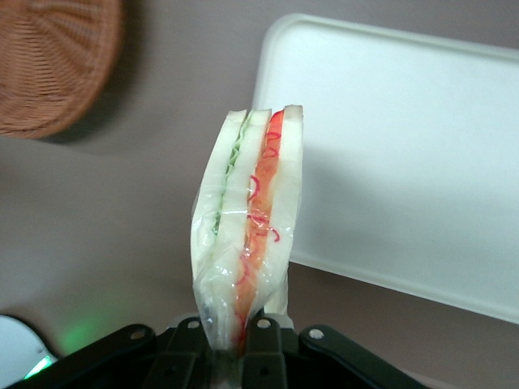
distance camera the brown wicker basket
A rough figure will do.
37 centimetres
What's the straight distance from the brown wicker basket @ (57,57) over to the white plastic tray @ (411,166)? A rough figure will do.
42 centimetres
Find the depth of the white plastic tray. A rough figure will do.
33 centimetres
